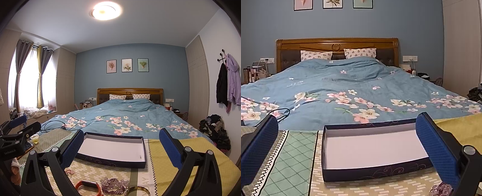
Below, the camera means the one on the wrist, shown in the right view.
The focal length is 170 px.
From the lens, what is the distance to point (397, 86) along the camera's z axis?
55.65 inches

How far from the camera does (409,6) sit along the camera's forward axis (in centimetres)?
234.5

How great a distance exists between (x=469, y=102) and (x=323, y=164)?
97.4cm

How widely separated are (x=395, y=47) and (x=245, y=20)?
2469 millimetres

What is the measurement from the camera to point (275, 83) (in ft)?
4.200

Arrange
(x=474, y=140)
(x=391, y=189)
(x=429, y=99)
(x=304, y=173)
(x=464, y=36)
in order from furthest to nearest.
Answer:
(x=464, y=36)
(x=429, y=99)
(x=474, y=140)
(x=304, y=173)
(x=391, y=189)

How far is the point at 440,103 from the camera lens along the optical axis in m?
0.964

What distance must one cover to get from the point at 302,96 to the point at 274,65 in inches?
69.52

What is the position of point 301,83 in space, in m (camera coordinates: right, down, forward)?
(-0.443, -0.101, 1.207)

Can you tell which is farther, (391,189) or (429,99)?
(429,99)

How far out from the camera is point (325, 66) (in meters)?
2.021

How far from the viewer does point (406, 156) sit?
14.56 inches

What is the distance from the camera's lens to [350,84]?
4.389 feet

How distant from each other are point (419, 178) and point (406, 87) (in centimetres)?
111.5

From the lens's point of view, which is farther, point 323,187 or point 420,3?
point 420,3

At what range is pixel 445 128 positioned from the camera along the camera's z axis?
0.480m

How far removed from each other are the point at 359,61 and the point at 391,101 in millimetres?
1161

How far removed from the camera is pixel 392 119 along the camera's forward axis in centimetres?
72.6

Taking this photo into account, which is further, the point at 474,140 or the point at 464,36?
the point at 464,36

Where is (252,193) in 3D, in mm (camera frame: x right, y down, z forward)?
(-177, 176, 218)

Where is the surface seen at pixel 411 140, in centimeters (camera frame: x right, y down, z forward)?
(13.2, 11.5, 43.4)

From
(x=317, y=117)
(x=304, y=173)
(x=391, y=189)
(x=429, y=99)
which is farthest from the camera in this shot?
(x=429, y=99)

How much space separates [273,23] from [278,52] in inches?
18.79
